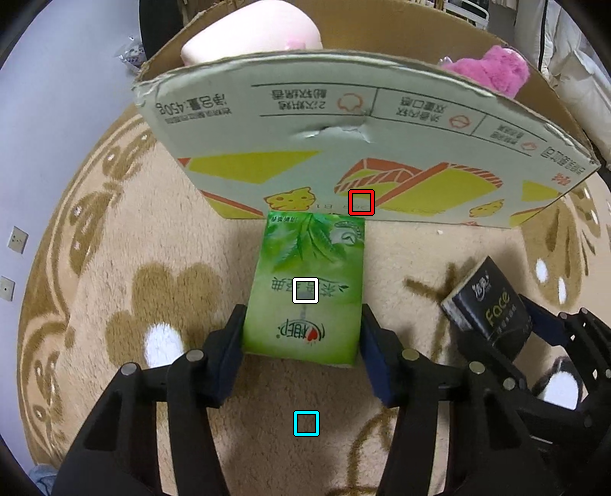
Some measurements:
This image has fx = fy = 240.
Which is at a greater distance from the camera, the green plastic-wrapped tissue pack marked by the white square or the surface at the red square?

The surface at the red square

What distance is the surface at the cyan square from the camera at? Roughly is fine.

0.11 meters

